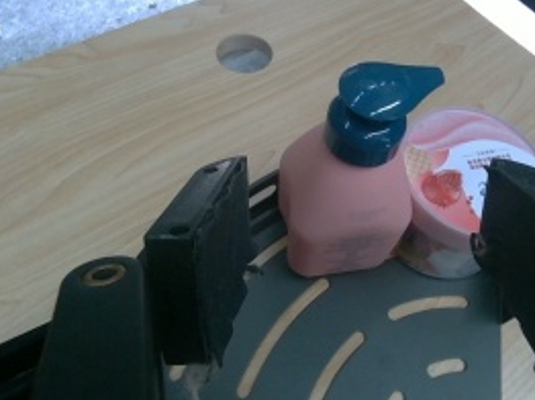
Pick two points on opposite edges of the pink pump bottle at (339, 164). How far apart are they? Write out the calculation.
Real size ~ 6.9 cm
Edge pixels: (284, 152), (408, 180)
Apparent size = sqrt((408 - 284)**2 + (180 - 152)**2) = 127 px
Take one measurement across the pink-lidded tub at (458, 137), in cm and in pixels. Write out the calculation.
Real size ~ 11.2 cm
Edge pixels: (406, 261), (493, 116)
Apparent size = sqrt((493 - 406)**2 + (261 - 116)**2) = 169 px
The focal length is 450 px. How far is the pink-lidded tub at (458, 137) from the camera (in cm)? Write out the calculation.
Distance = focal length * real size / apparent size = 450 * 11.2 / 169 = 29.8 cm
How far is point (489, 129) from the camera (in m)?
0.287
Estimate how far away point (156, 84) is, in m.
0.366
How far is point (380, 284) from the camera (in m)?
0.296
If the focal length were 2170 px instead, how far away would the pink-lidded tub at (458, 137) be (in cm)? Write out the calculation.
Distance = focal length * real size / apparent size = 2170 * 11.2 / 169 = 143.8 cm
